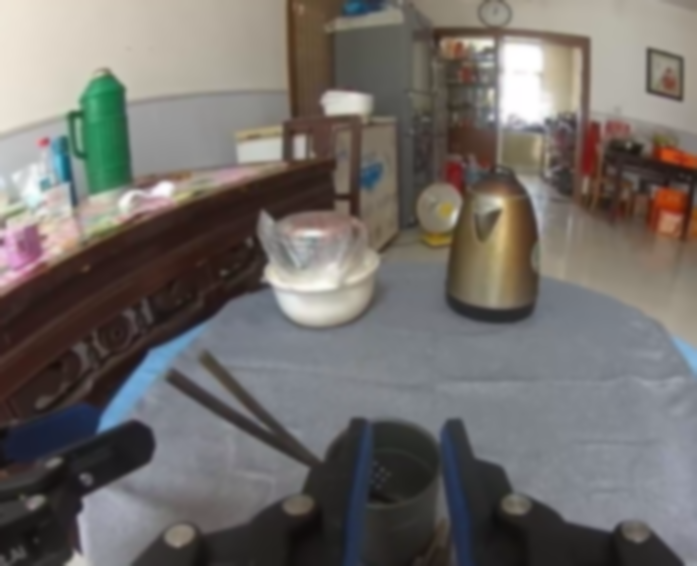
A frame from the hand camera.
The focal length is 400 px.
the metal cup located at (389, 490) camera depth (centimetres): 26
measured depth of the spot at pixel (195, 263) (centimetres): 68
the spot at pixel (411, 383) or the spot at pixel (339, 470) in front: spot at pixel (339, 470)
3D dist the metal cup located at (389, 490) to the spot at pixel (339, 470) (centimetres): 19
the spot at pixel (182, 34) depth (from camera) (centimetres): 157
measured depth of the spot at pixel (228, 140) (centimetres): 207
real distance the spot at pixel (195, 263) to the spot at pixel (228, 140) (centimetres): 164
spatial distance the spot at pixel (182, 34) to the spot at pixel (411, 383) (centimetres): 200
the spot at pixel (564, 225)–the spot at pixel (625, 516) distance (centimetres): 346
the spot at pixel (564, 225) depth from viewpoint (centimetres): 318
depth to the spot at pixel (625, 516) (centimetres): 25
